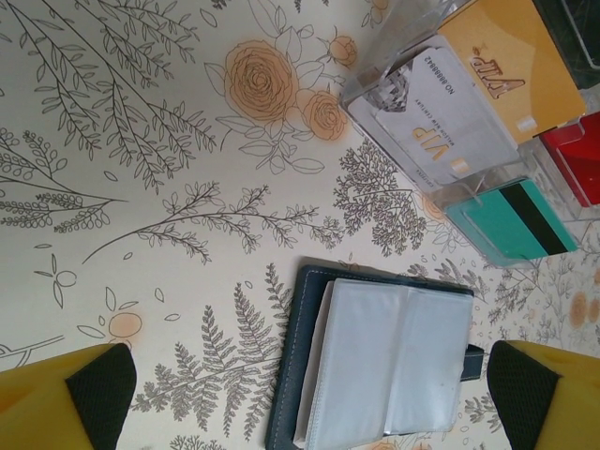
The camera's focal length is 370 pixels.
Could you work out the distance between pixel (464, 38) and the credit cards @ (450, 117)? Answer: Best guess: 1.5 inches.
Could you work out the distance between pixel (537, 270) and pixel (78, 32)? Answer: Best guess: 14.9 inches.
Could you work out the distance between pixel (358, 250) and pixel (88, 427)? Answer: Best guess: 6.5 inches.
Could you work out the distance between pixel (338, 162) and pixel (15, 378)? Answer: Best guess: 6.7 inches.
